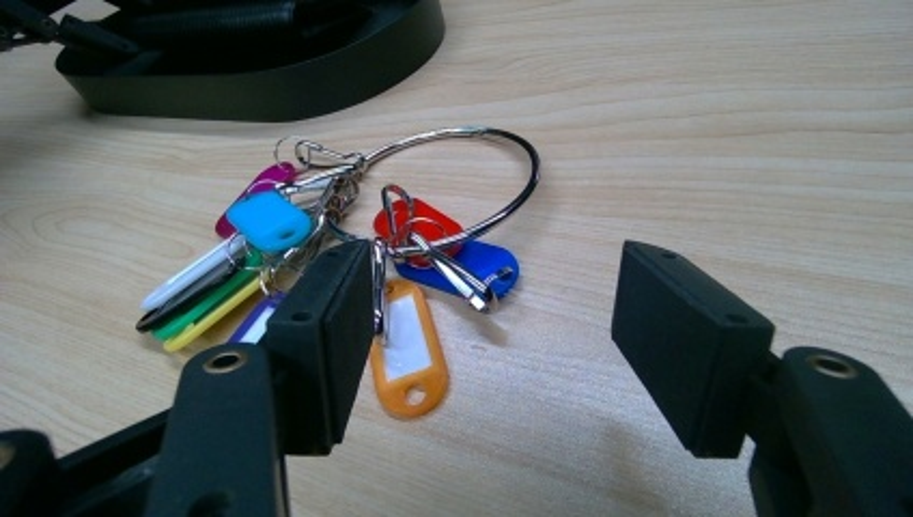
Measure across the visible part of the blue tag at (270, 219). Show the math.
Real span ≈ 2.1 cm
Edge pixels: (248, 242), (288, 202)
Span in pixels = √((288 − 248)² + (242 − 202)²) = 57 px
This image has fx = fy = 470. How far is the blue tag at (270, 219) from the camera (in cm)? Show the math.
Distance = focal length × real span ÷ span in pixels = 470 × 2.1 ÷ 57 = 17.3 cm
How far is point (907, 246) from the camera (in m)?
0.13
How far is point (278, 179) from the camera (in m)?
0.21
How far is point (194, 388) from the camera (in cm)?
6.1
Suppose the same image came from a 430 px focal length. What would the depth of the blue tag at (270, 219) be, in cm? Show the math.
Distance = focal length × real span ÷ span in pixels = 430 × 2.1 ÷ 57 = 15.8 cm
